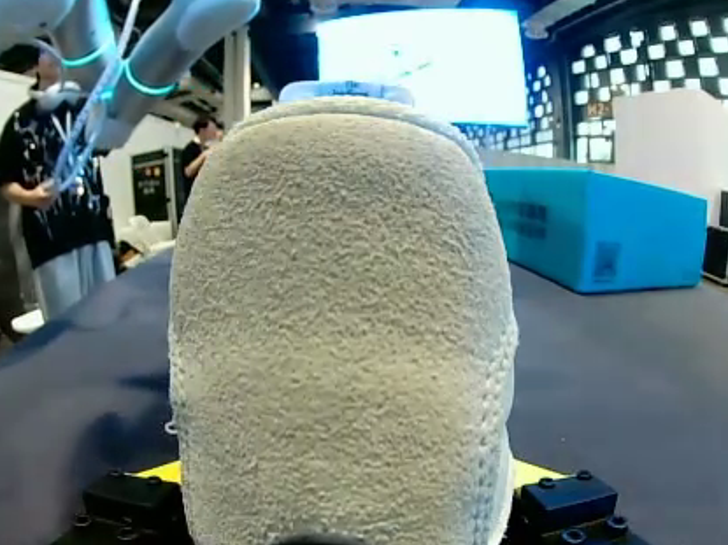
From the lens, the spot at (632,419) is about 154 millimeters away.
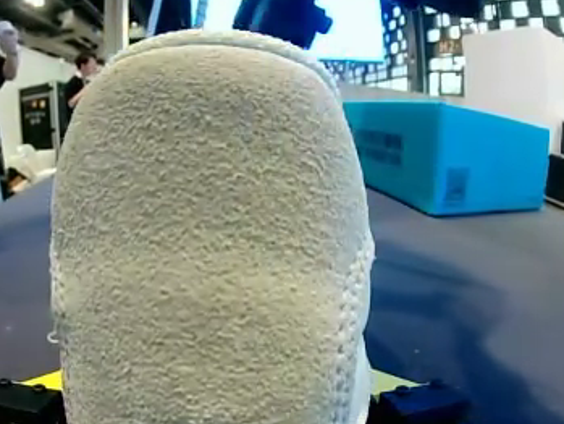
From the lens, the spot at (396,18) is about 5178 millimeters away.
